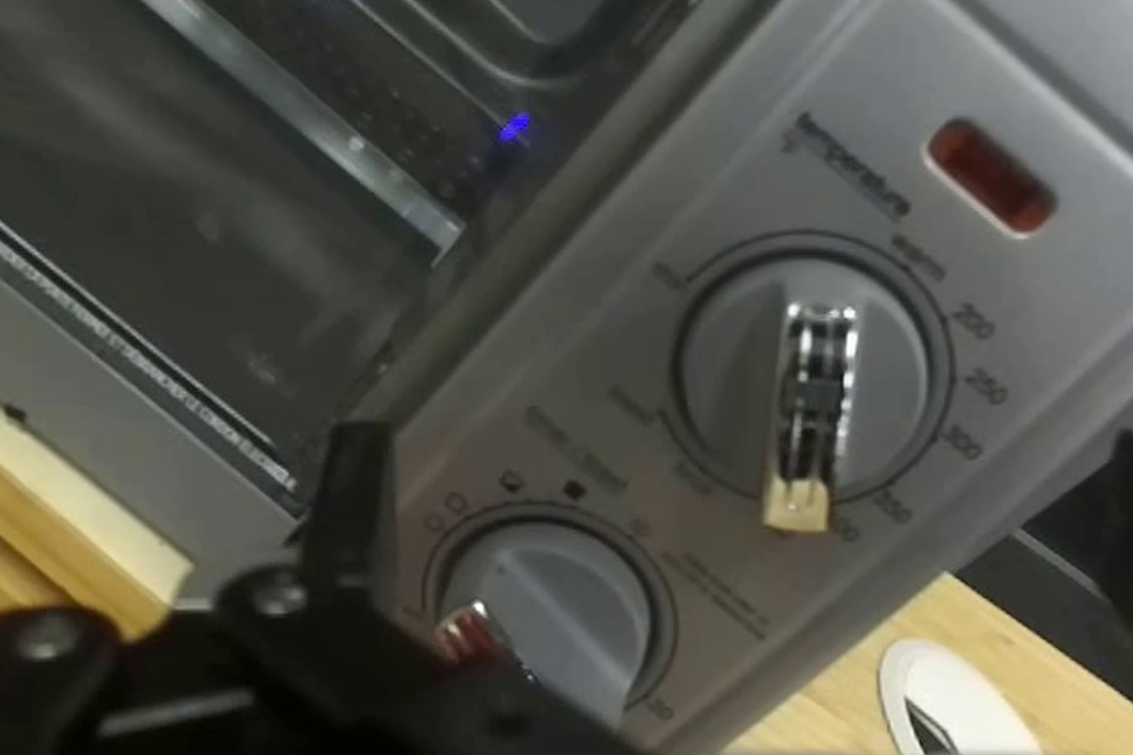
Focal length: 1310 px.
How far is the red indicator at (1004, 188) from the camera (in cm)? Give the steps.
Real size ~ 2.0 cm
Edges: (938, 129), (1043, 223)
Size in the image = sqrt((1043 - 938)**2 + (223 - 129)**2) = 141 px
Distance = focal length * real size / size in the image = 1310 * 2.0 / 141 = 18.6 cm
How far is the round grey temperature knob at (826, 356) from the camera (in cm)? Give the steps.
Real size ~ 3.8 cm
Edges: (713, 470), (893, 290)
Size in the image = sqrt((893 - 713)**2 + (470 - 290)**2) = 255 px
Distance = focal length * real size / size in the image = 1310 * 3.8 / 255 = 19.5 cm
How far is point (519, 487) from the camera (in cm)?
21.1
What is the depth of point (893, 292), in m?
0.192
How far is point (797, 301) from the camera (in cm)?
19.0
